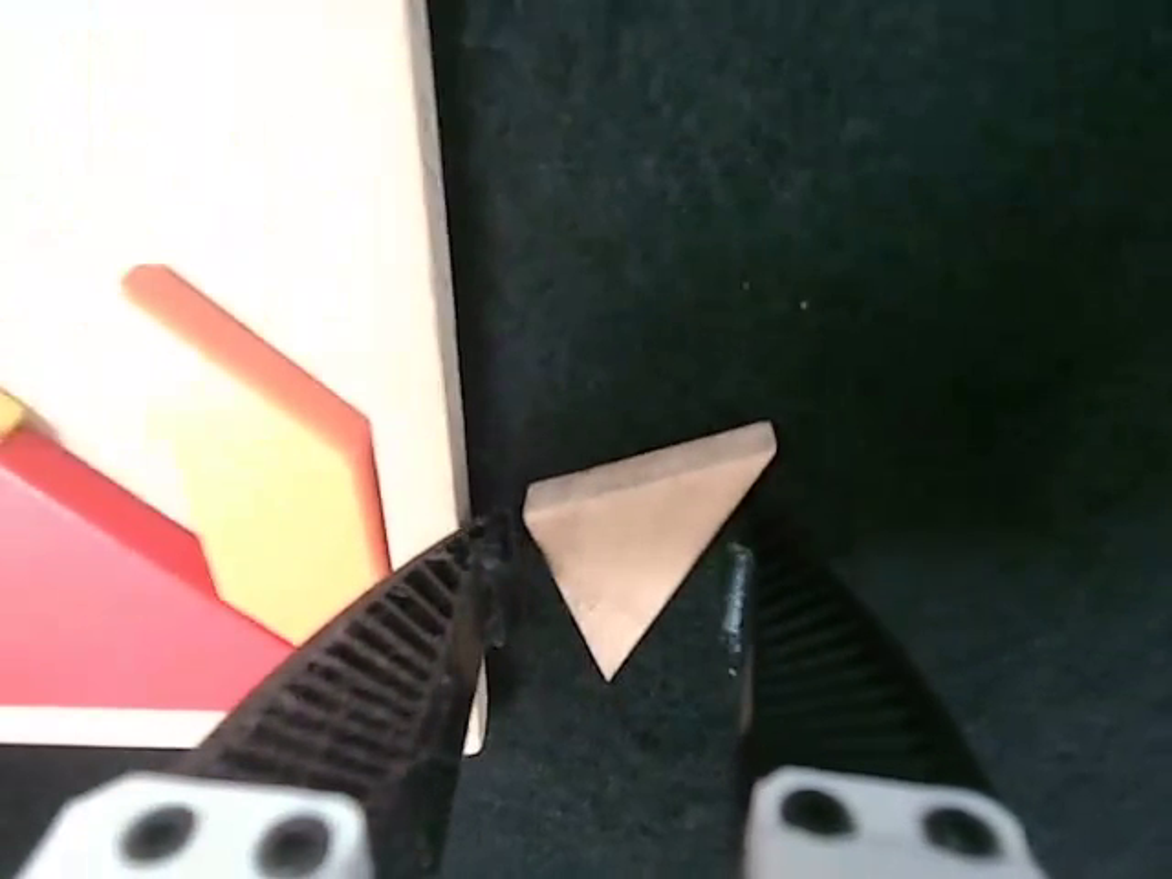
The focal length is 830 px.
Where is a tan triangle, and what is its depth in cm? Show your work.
Location: (640, 524)
Endpoints: (578, 471), (698, 559)
Apparent size = √((698 − 578)² + (559 − 471)²) = 149 px
Physical size ≈ 2.1 cm
Distance = focal length × physical size / apparent size = 830 × 2.1 / 149 = 11.7 cm
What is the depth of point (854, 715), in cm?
8.8
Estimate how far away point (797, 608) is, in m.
0.10
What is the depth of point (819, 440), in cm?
11.6
